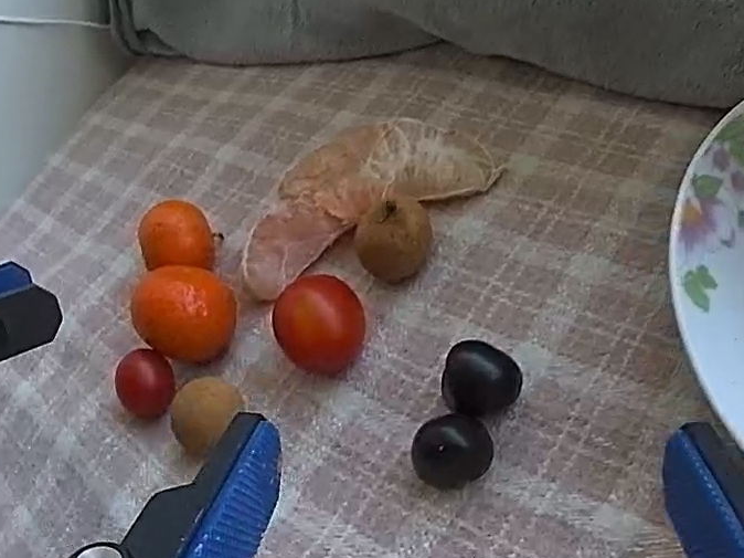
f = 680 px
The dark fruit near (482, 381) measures 2.3 centimetres across.
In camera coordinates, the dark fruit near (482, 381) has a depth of 19.1 centimetres.
